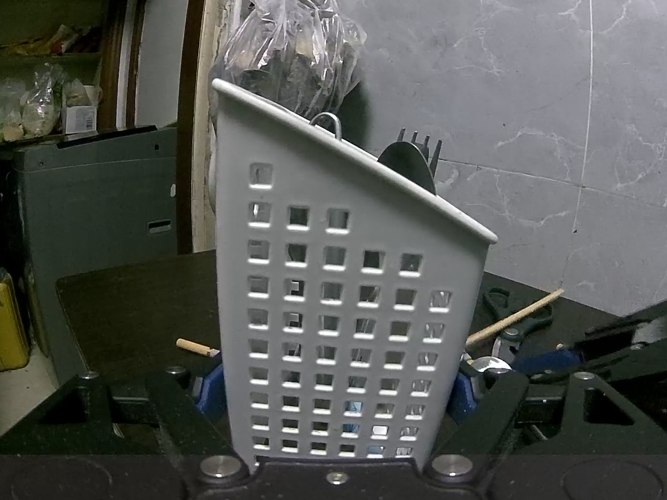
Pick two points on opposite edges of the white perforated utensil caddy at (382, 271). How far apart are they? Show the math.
Physical span ≈ 6.6 cm
Edges: (217, 274), (483, 270)
Apparent span = √((483 - 217)² + (274 - 270)²) = 266 px
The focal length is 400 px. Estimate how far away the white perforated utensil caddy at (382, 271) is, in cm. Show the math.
Depth = focal length · physical span / apparent span = 400 · 6.6 / 266 = 9.9 cm
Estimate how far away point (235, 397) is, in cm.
10.7
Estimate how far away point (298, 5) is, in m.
0.478
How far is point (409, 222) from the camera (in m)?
0.090
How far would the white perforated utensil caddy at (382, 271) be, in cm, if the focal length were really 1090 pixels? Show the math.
Depth = focal length · physical span / apparent span = 1090 · 6.6 / 266 = 27.0 cm
